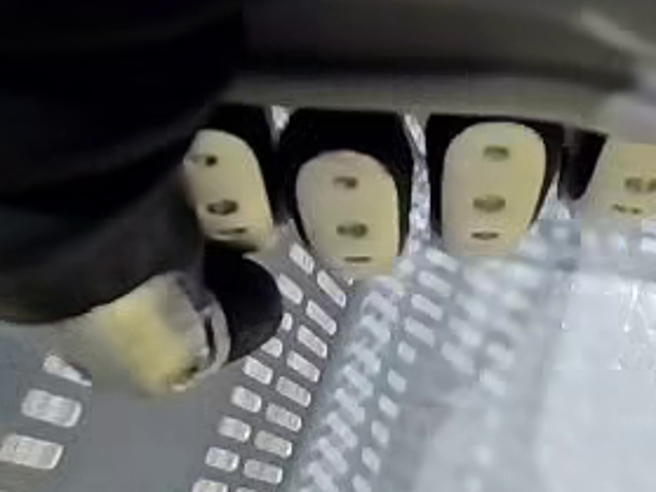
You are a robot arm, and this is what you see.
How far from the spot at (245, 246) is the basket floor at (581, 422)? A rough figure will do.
27 cm
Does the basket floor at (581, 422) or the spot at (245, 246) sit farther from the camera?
the basket floor at (581, 422)
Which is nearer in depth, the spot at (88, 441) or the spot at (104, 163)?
the spot at (104, 163)
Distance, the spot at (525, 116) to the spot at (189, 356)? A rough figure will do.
6 cm
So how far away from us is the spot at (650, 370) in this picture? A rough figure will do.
33 cm
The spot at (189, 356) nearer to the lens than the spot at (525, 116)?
no
